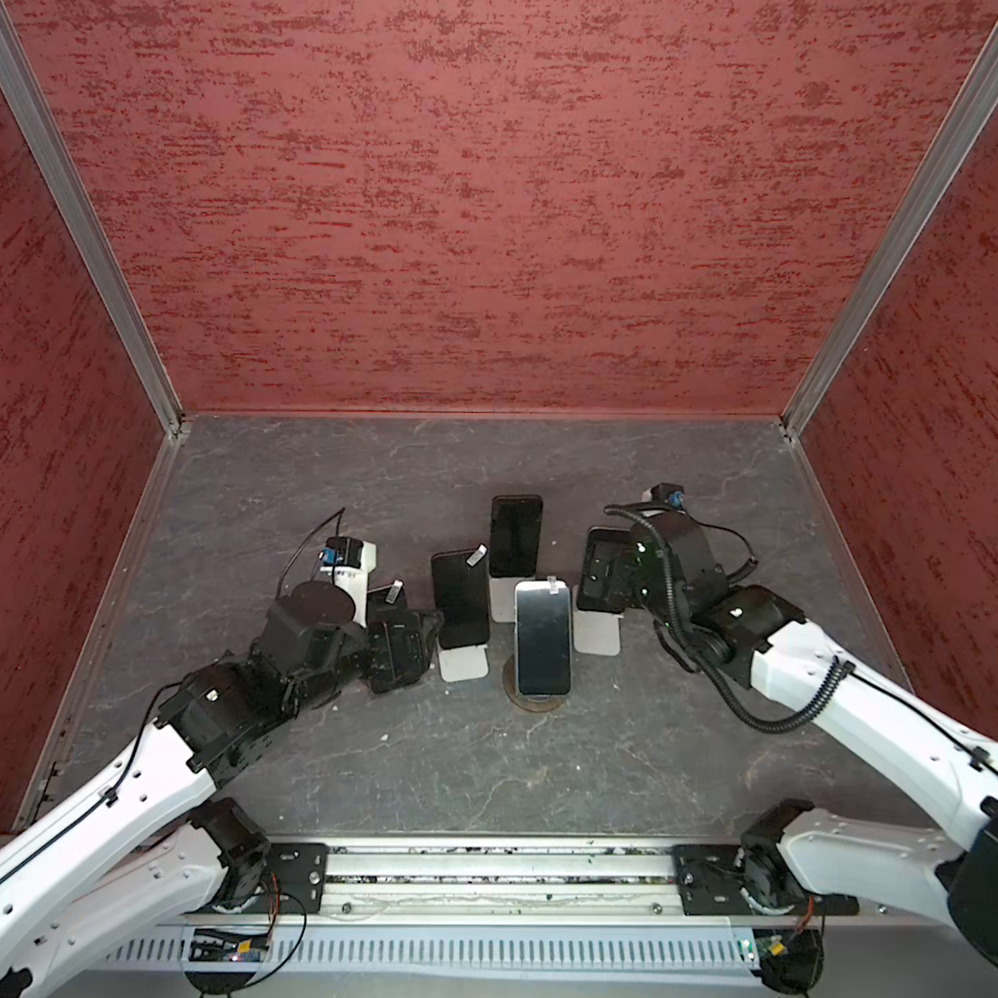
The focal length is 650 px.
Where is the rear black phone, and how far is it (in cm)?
(515, 518), 107.3 cm
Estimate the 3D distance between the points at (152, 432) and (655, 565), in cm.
98.1
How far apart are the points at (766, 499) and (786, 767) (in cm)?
44.7
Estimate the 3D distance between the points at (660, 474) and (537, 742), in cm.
53.1
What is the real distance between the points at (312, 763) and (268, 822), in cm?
8.3
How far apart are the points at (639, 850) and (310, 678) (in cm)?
50.1
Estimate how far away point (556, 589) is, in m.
0.852
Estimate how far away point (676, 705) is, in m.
0.893
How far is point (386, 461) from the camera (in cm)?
116.8
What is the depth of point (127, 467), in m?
1.119
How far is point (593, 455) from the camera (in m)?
1.183
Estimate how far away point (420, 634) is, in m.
0.654
